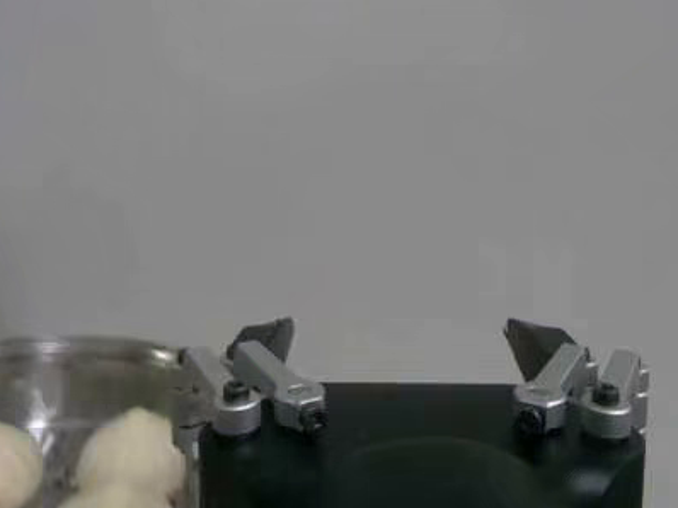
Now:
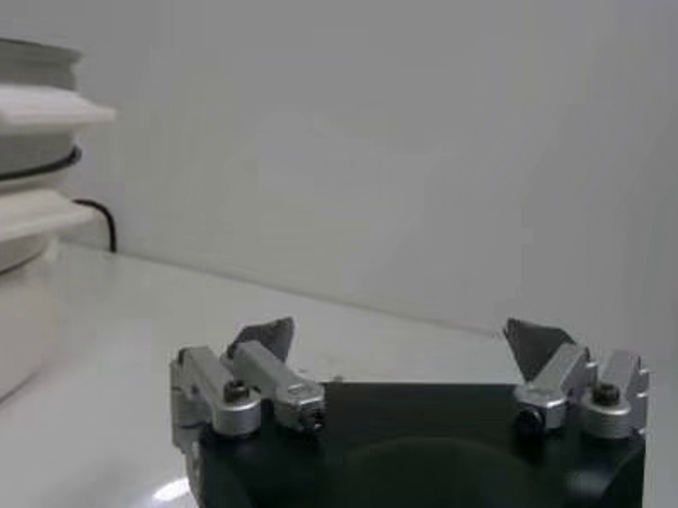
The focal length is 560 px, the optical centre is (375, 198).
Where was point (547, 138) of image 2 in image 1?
out of view
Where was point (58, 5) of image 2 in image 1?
[270, 278]
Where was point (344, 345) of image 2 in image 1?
out of view
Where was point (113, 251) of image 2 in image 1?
out of view
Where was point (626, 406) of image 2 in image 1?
on the gripper
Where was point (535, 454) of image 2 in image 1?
on the gripper
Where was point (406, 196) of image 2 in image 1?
out of view
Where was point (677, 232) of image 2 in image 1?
out of view
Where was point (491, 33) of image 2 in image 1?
out of view
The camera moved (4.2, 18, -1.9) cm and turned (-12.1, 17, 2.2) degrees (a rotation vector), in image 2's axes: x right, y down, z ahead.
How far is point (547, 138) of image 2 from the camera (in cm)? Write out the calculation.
Match in image 1: out of view, so can't triangulate
Estimated depth ≈ 52.4 cm
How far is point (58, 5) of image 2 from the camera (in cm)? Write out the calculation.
Match in image 1: (270, 278)
Lens distortion: small
With the camera's turn undone = (270, 278) rotated by (12.1, -17, -2.2) degrees = (85, 168)
Shift in y = 168 − 5 = 163 px
Pixels from centre = 168 − 198 = -30 px
Depth = (focal length × move down − pixels from centre × move ahead) / shift = (560 × 18 − (-30) × (-1.9)) / 163 = (10080 − 57) / 163 = 10023 / 163 = 61.5 cm
